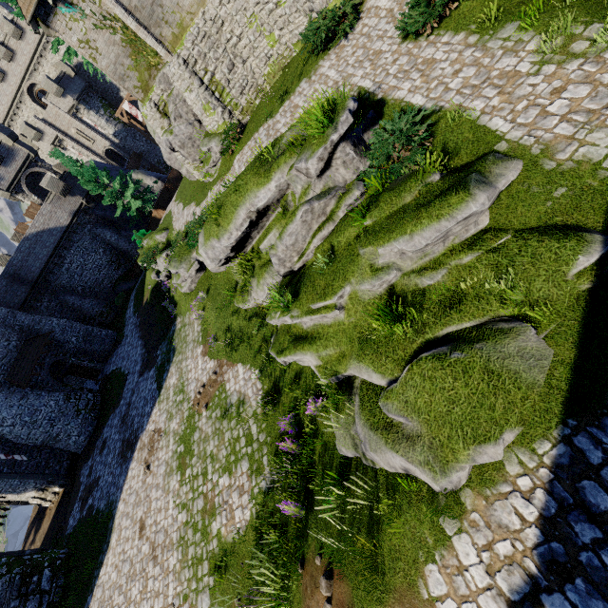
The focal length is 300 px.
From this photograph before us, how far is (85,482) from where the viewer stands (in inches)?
843

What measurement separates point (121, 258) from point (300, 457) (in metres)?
36.9

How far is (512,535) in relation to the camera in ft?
13.1

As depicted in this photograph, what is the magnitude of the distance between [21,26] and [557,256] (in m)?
62.3

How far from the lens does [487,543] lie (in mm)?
4137

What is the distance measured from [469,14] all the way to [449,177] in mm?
5738

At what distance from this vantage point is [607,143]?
5008 millimetres

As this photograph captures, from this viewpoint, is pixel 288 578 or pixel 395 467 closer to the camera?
pixel 395 467

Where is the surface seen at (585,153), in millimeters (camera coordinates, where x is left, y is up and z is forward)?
(-4788, 2560, 5168)

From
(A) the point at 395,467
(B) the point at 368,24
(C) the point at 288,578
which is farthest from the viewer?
(B) the point at 368,24

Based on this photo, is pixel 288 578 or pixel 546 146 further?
pixel 288 578

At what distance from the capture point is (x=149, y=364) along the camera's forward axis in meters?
21.5

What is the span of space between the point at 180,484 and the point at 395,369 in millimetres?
11931

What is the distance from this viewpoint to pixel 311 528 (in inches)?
290

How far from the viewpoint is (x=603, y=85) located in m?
5.36

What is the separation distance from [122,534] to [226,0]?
2621cm

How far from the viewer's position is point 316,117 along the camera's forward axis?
24.9ft

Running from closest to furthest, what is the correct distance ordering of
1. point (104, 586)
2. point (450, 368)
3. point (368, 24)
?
point (450, 368), point (368, 24), point (104, 586)

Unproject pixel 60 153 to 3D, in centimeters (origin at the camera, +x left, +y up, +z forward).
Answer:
(2224, 1374, 2775)

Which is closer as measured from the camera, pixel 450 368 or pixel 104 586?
pixel 450 368

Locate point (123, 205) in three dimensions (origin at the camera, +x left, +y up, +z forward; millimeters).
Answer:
(18894, 10320, 31906)

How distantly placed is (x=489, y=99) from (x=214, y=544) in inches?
588

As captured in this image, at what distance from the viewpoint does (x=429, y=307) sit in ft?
19.0
